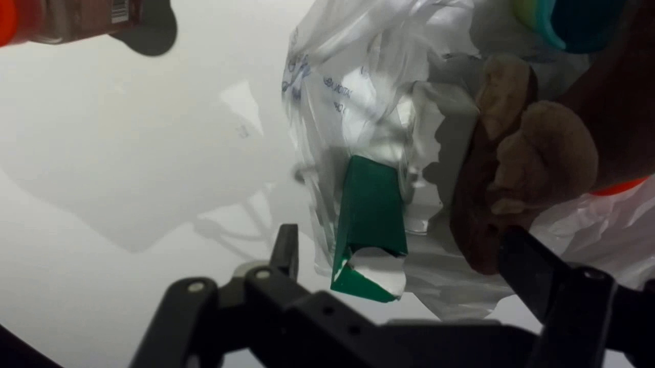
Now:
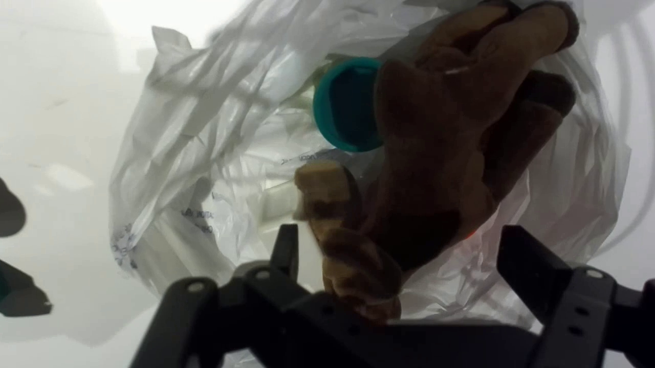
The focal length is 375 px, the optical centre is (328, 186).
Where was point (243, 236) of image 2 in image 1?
[372, 124]
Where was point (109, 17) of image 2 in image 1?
out of view
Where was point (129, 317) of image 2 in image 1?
[221, 178]
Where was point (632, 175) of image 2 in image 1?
out of view
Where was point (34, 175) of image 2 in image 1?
out of view
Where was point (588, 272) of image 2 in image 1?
on the gripper
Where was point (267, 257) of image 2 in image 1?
[385, 157]
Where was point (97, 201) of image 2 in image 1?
[242, 41]
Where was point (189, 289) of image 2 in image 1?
on the gripper
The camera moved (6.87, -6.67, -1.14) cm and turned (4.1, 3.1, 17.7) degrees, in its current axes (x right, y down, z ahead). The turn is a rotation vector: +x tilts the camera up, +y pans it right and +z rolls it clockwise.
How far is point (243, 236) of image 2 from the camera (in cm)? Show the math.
Same point in image 1: (372, 124)
Lens distortion: small
With the camera's turn undone = (372, 124) rotated by (-4.1, -3.1, -17.7) degrees = (335, 144)
Parallax in x = 335 - 243 = 92 px
Pixels from centre = 335 - 328 = 7 px
Depth = (focal length * move right - pixels from centre * move ahead) / parallax = (375 * 6.87 - 7 * (-1.14)) / 92 = (2576.25 - (-7.98)) / 92 = 2584.23 / 92 = 28.1 cm
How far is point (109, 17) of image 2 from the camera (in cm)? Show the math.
Same point in image 1: out of view, so can't triangulate
Depth ~ 21.7 cm
